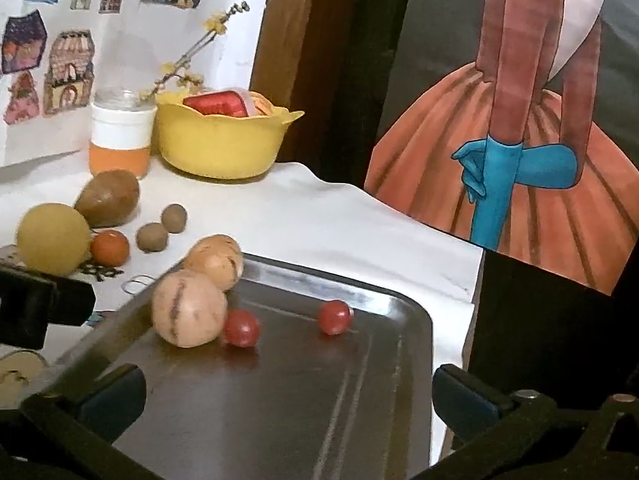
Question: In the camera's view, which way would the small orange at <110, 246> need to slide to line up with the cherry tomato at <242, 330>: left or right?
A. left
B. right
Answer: B

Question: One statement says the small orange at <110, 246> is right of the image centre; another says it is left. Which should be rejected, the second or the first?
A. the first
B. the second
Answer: A

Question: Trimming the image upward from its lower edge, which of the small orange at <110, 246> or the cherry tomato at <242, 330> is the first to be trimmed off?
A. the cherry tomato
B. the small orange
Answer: A

